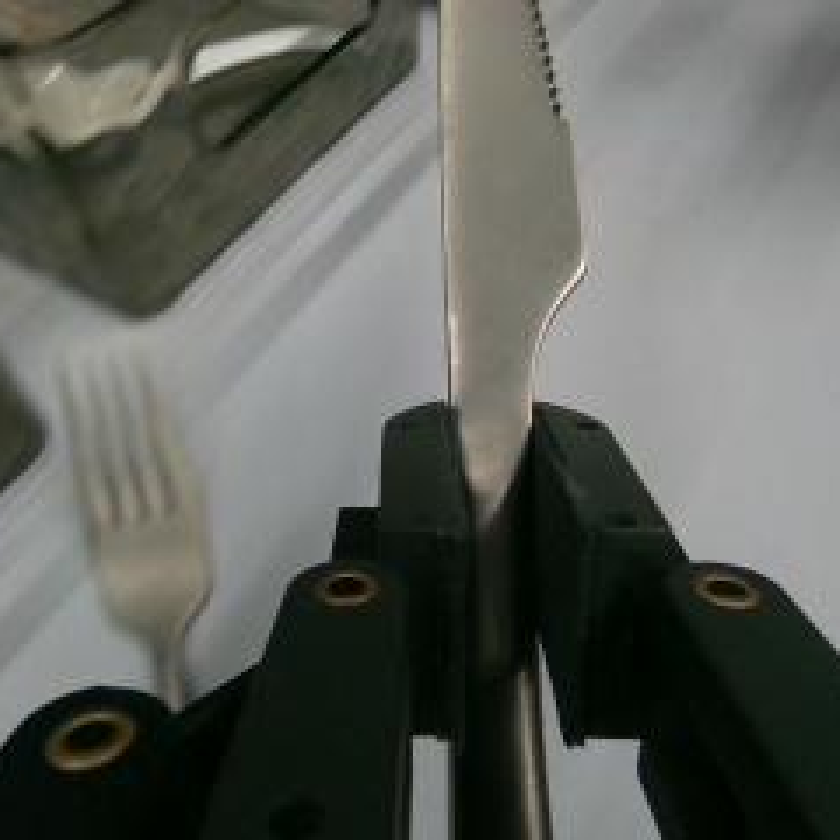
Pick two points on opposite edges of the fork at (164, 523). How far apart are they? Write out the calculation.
Actual size ≈ 2.6 cm
Edges: (90, 540), (206, 514)
Size in the image = √((206 - 90)² + (540 - 514)²) = 119 px
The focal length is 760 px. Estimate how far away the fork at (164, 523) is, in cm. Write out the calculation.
Distance = focal length × actual size / size in the image = 760 × 2.6 / 119 = 16.6 cm
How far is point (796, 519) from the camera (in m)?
0.177
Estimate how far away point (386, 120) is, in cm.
25.3
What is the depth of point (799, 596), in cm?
16.6
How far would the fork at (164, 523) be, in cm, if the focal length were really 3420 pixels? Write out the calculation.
Distance = focal length × actual size / size in the image = 3420 × 2.6 / 119 = 74.7 cm
